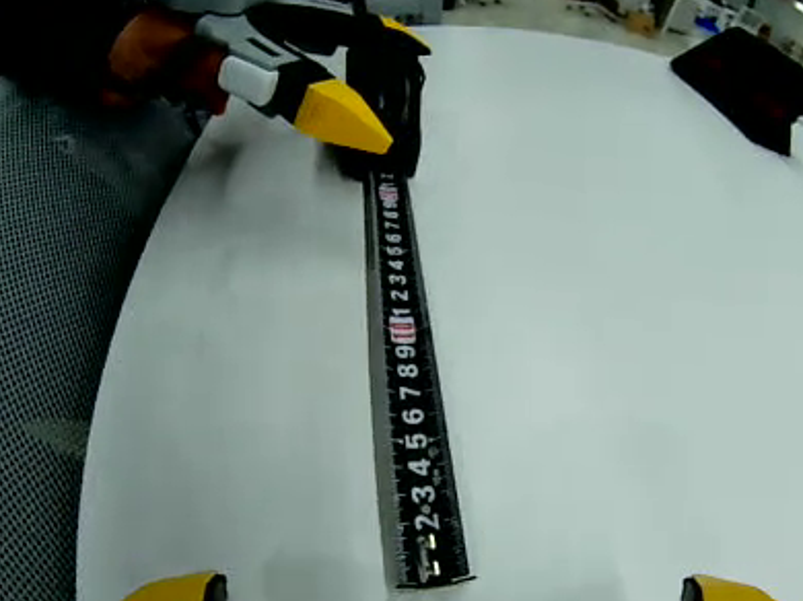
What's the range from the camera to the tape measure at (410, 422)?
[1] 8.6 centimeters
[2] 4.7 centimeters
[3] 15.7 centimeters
[3]
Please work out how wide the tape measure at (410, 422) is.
2.4 centimeters
